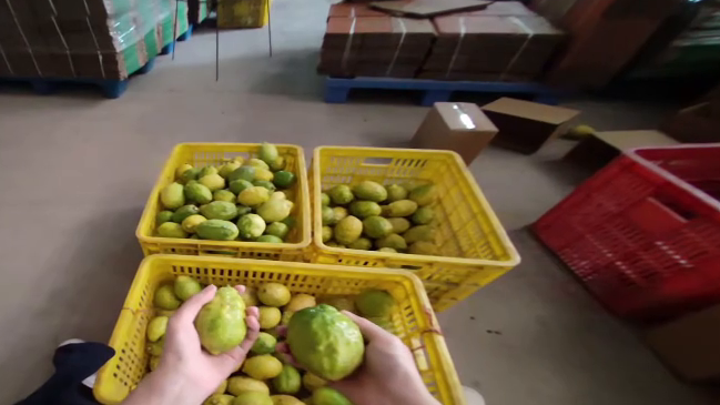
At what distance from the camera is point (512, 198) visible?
1.770m

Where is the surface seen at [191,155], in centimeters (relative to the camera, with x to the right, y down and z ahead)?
(-43.2, -18.9, 94.3)

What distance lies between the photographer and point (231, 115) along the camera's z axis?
66.93 inches

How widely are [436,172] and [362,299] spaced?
0.598 metres

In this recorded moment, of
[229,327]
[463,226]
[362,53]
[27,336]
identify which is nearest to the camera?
[229,327]

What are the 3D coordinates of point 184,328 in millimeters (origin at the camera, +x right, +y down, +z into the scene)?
(-130, 134, 250)

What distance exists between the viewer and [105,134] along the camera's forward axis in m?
1.393

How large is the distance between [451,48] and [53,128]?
68.30 inches

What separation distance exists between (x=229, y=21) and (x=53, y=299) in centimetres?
305.1

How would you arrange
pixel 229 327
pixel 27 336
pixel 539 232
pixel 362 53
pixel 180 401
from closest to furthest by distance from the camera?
pixel 180 401 < pixel 229 327 < pixel 27 336 < pixel 539 232 < pixel 362 53

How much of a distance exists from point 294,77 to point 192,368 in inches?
86.79

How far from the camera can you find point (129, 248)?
0.864 meters

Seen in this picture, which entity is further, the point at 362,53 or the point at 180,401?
the point at 362,53

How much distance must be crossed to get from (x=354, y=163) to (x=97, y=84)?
1483 mm

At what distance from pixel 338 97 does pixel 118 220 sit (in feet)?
4.234

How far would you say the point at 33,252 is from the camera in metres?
0.756

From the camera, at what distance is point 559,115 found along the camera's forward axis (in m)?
1.945

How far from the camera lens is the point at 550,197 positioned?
71.71 inches

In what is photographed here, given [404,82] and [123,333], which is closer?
[123,333]

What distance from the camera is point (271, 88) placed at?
6.608 ft

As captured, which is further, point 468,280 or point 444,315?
point 444,315

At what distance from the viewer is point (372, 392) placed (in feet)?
0.897

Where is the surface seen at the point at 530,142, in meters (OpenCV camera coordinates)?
(0.575, -0.267, 1.896)
